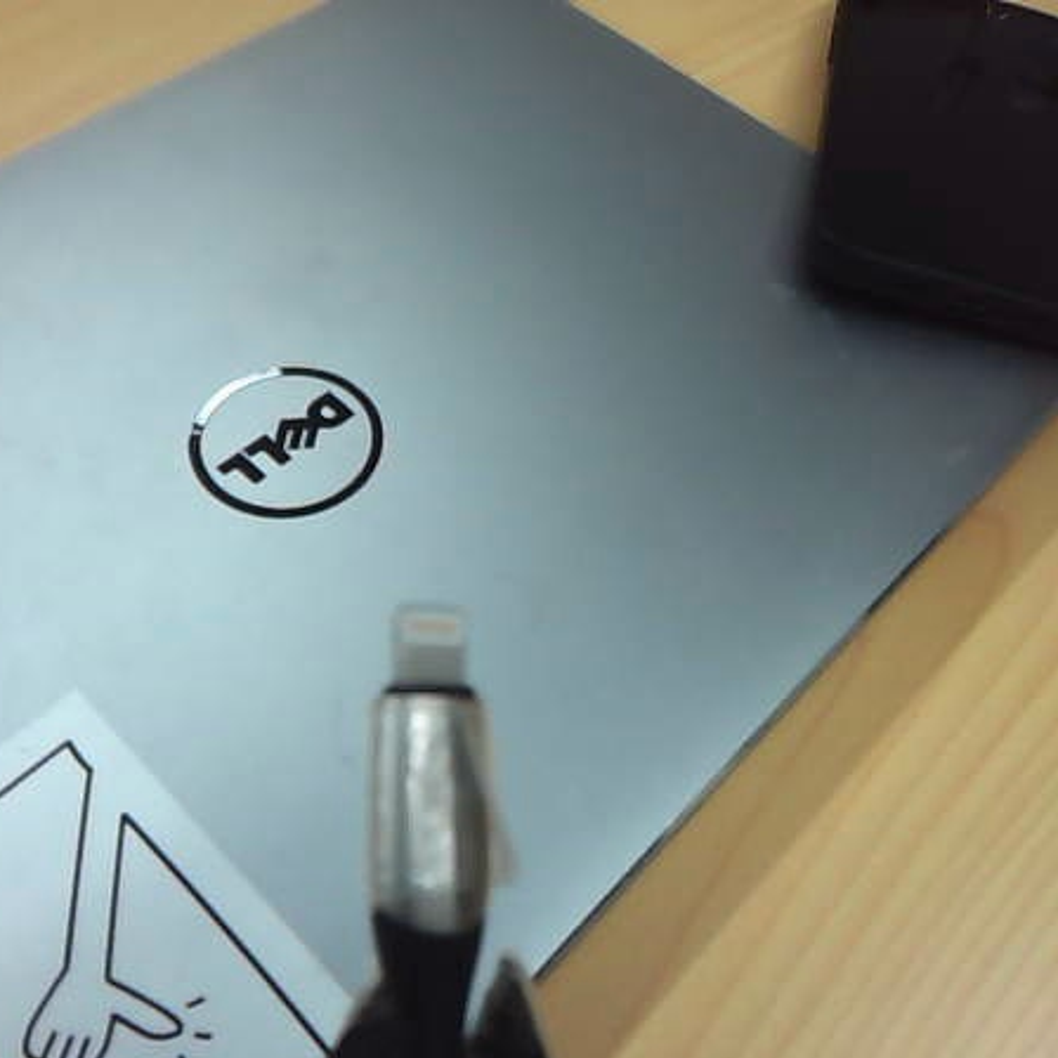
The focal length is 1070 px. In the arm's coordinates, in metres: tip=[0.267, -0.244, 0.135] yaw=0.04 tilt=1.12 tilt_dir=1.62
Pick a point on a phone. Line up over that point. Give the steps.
Phone: pixel (969, 201)
Spot straight below the gripper: (446, 999)
Gap right in the picture: about 0.108 m
Gap up in the picture: about 0.205 m
Picture right, in the arm's axes = (cos(yaw), sin(yaw)) = (cos(0.04), sin(0.04)) = (0.999, 0.040)
Picture up, in the arm's axes = (-sin(yaw), cos(yaw)) = (-0.040, 0.999)
Move = gap right * picture right + gap up * picture up = 0.108 * (0.999, 0.040) + 0.205 * (-0.040, 0.999) = (0.100, 0.209) m
New position = tip + move = (0.267, -0.244) + (0.100, 0.209) = (0.367, -0.035) m
Distance to move = sqrt(0.100^2 + 0.209^2) = 0.232 m
Lined up before the move (within 0.02 m)? 0.232 >= 0.02, so no
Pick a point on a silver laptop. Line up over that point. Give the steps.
Silver laptop: pixel (414, 305)
Spot straight below the gripper: (446, 999)
Gap right in the picture: about -0.025 m
Gap up in the picture: about 0.170 m
Picture right, in the arm's axes = (cos(yaw), sin(yaw)) = (cos(0.04), sin(0.04)) = (0.999, 0.040)
Picture up, in the arm's axes = (-sin(yaw), cos(yaw)) = (-0.040, 0.999)
Move = gap right * picture right + gap up * picture up = -0.025 * (0.999, 0.040) + 0.170 * (-0.040, 0.999) = (-0.032, 0.169) m
New position = tip + move = (0.267, -0.244) + (-0.032, 0.169) = (0.235, -0.075) m
Distance to move = sqrt((-0.032)^2 + 0.169^2) = 0.172 m
Lined up before the move (within 0.02 m)? 0.172 >= 0.02, so no
